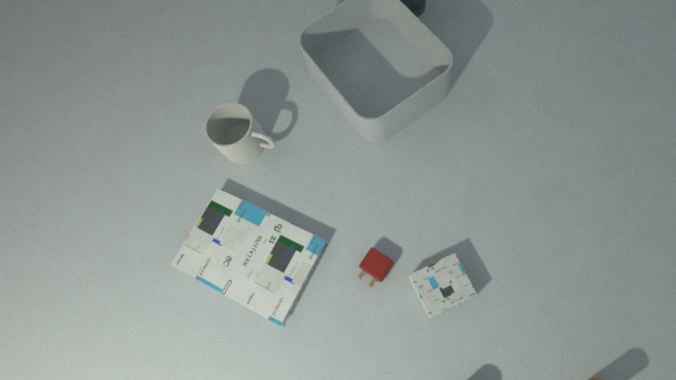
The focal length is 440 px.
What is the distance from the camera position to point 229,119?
2.744 feet

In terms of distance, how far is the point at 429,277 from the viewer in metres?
0.679

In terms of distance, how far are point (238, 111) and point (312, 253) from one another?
29.9cm

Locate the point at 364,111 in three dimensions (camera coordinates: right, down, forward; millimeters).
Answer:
(51, -148, 826)

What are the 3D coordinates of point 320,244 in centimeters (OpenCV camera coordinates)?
(-3.0, 9.2, 73.6)

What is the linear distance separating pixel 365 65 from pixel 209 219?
0.414 m

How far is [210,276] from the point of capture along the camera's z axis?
2.467 feet

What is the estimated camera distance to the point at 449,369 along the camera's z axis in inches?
25.85

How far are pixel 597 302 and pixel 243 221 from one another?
0.585 meters

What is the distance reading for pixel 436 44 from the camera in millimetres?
765

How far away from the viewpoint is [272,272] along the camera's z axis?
73.5 centimetres

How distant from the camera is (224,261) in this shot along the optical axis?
2.481ft

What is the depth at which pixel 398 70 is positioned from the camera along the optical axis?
0.842 metres

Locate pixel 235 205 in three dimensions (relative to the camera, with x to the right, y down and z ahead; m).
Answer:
(-0.181, 0.028, 0.787)

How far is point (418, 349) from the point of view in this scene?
674 millimetres

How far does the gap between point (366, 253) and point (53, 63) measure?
2.702 ft
